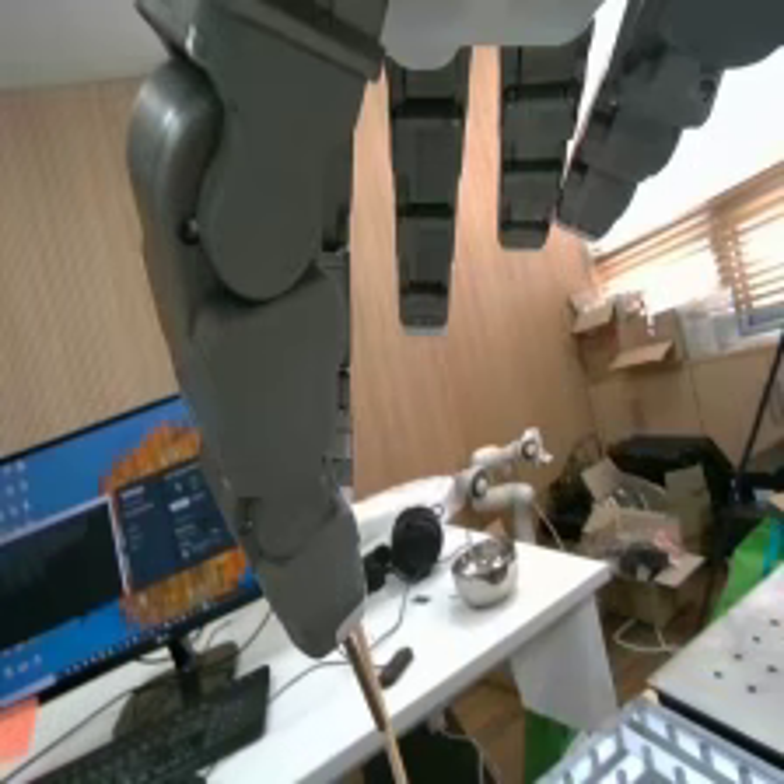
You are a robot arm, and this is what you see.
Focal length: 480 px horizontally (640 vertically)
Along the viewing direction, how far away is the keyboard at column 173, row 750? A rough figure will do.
About 67 cm.

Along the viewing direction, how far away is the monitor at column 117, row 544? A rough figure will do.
About 85 cm.

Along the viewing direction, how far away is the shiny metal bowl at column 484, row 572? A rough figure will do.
About 76 cm.

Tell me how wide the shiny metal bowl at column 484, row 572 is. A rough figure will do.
About 10 cm.

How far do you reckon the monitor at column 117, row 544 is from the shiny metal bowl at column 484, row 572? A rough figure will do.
About 65 cm.

